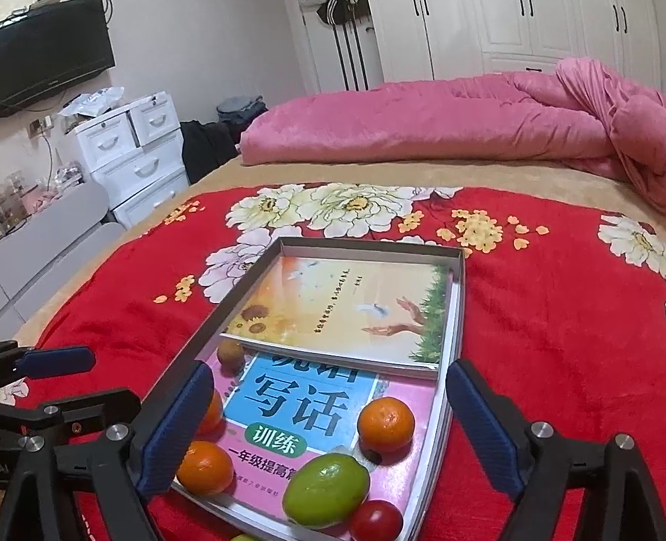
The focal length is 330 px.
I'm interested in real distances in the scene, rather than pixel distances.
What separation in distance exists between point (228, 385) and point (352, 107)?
718 mm

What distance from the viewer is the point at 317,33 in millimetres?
2686

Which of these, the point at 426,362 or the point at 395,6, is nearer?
the point at 426,362

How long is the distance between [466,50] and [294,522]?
8.759 feet

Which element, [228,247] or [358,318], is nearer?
[358,318]

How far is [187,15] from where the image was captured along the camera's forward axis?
62.48 inches

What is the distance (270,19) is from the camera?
2382 mm

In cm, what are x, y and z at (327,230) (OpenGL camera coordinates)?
(-0.8, 5.5, -44.5)

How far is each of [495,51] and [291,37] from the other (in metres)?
2.032

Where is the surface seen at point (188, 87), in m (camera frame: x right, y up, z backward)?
(-0.973, 1.235, -1.796)

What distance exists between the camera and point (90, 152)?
3.356ft

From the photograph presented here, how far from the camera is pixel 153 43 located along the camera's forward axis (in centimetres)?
143.4

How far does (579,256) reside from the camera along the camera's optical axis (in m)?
0.288

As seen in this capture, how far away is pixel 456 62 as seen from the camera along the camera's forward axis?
196.2cm

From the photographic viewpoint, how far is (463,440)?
0.188 metres

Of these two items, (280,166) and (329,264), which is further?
(280,166)

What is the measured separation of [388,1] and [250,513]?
2.787 meters

